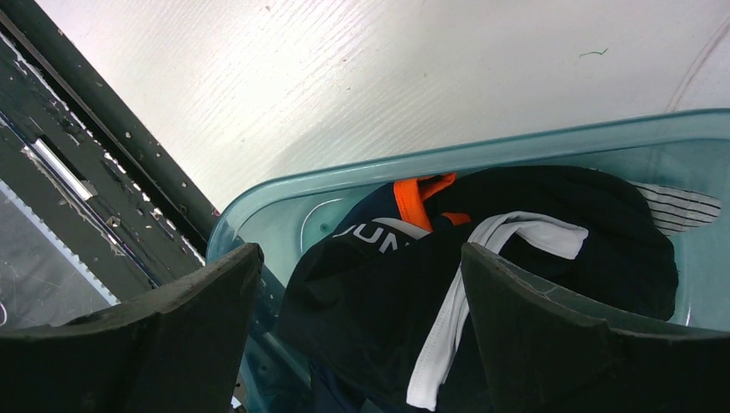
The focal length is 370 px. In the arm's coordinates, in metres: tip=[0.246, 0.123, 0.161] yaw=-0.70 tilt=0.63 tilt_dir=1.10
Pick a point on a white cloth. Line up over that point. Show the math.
White cloth: pixel (553, 236)
Going straight down, the gripper lands at: (388, 186)
Offset right in the image ≈ 0.099 m
Offset up in the image ≈ -0.015 m
Image right, in the arm's axes = (cos(yaw), sin(yaw)) = (cos(-0.70), sin(-0.70)) = (0.765, -0.644)
Image up, in the arm's axes = (-sin(yaw), cos(yaw)) = (0.644, 0.765)
Move = offset right * image right + offset up * image up = 0.099 * (0.765, -0.644) + (-0.015) * (0.644, 0.765) = (0.066, -0.075) m
Target = tip + move = (0.246, 0.123) + (0.066, -0.075) = (0.312, 0.048) m
Distance to move = sqrt(0.066^2 + (-0.075)^2) = 0.100 m
Lined up to begin with (within 0.02 m)? 0.100 >= 0.02, so no
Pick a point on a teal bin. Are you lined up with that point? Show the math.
Teal bin: pixel (667, 158)
Going straight down, the gripper lands at: (388, 186)
Offset right in the image ≈ 0.186 m
Offset up in the image ≈ 0.023 m
Image right, in the arm's axes = (cos(yaw), sin(yaw)) = (cos(-0.70), sin(-0.70)) = (0.765, -0.644)
Image up, in the arm's axes = (-sin(yaw), cos(yaw)) = (0.644, 0.765)
Move = offset right * image right + offset up * image up = 0.186 * (0.765, -0.644) + 0.023 * (0.644, 0.765) = (0.157, -0.102) m
Target = tip + move = (0.246, 0.123) + (0.157, -0.102) = (0.403, 0.021) m
Distance to move = sqrt(0.157^2 + (-0.102)^2) = 0.187 m
Lined up (within 0.02 m)? 0.187 >= 0.02, so no
